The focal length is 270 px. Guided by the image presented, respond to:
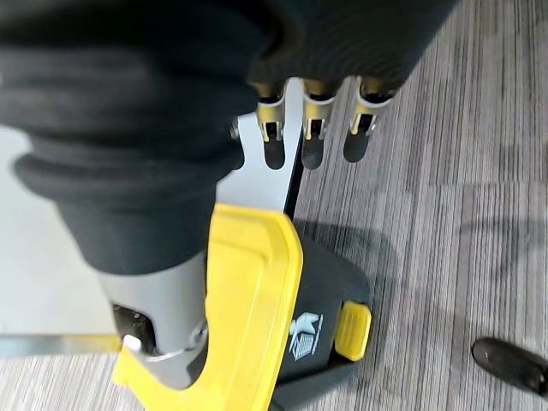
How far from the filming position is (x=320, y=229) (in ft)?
2.466

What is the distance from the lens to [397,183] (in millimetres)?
666

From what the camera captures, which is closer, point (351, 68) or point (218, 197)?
point (351, 68)

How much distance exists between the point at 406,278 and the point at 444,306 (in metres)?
0.085

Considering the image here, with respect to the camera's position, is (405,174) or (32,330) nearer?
(32,330)

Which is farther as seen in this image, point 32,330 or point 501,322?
point 501,322

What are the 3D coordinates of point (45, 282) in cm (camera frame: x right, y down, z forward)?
(-31.3, 9.4, 38.8)

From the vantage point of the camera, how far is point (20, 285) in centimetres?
36.7

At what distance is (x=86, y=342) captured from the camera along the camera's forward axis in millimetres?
429

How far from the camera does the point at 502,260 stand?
508 mm

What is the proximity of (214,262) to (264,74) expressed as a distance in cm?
34.5

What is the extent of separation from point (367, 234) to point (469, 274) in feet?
0.703

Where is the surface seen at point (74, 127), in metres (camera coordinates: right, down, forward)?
(-0.030, -0.014, 0.043)

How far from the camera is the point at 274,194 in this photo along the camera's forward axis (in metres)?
0.811

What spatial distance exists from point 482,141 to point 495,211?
16.2 centimetres

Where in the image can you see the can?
[257, 316]

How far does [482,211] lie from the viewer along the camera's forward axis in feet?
1.804

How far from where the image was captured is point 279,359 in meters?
0.307
